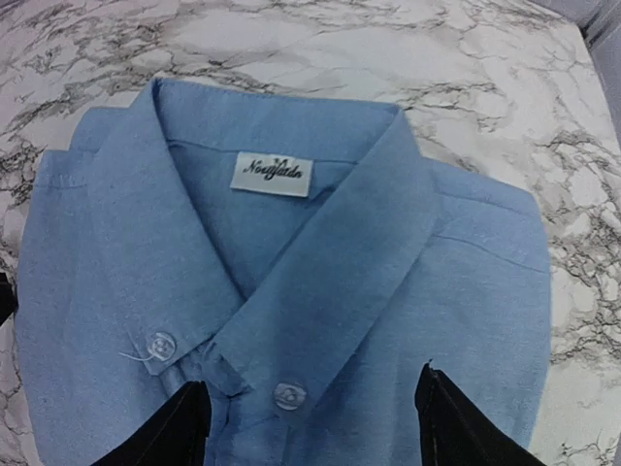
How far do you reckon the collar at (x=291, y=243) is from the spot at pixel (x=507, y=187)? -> 11.8 centimeters or so.
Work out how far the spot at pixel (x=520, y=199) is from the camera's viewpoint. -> Maybe 14.9 centimeters.
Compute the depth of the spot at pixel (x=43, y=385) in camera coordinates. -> I'd estimate 12.7 centimeters.
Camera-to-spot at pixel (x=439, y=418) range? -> Estimated at 7.7 centimeters.
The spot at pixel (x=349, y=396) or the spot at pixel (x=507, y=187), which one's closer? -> Going with the spot at pixel (x=349, y=396).
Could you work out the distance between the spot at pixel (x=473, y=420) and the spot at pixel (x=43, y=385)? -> Somewhere around 19.3 centimeters.
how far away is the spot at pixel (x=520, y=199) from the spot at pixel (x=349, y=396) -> I'd say 12.9 centimeters.
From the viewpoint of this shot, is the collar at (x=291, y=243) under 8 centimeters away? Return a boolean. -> False
